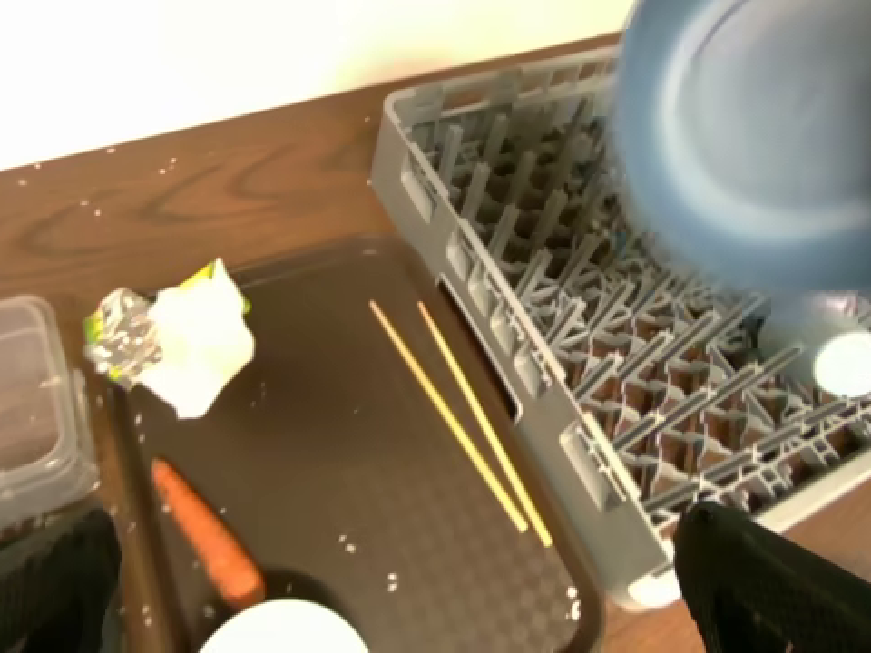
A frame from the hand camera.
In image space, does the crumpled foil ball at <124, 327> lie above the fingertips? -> Yes
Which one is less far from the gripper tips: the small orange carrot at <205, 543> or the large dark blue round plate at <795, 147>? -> The large dark blue round plate
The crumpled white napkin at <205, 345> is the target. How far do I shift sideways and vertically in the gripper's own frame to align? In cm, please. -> 15.8 centimetres left / 15.4 centimetres down
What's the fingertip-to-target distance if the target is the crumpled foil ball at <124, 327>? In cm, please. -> About 41.1 centimetres
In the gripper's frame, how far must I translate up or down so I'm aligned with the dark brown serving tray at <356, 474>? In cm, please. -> 24.1 centimetres down
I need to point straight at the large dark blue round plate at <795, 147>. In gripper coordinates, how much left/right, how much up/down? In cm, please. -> 20.1 centimetres right / 2.4 centimetres up
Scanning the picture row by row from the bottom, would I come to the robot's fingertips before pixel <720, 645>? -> No
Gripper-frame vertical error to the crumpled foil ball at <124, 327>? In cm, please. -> 12.5 centimetres down
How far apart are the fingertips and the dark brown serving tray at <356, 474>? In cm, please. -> About 38.7 centimetres
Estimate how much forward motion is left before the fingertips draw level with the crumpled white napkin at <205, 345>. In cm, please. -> About 35.7 centimetres
